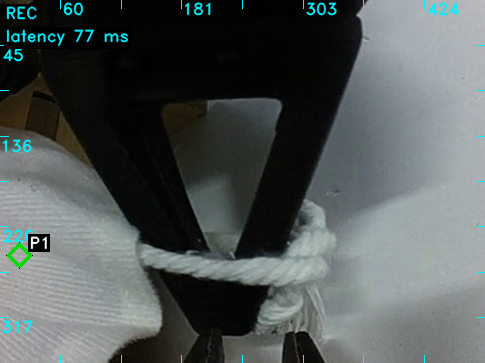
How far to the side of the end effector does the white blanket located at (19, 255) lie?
5.6 centimeters to the left

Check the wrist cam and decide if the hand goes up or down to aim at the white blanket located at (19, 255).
Up

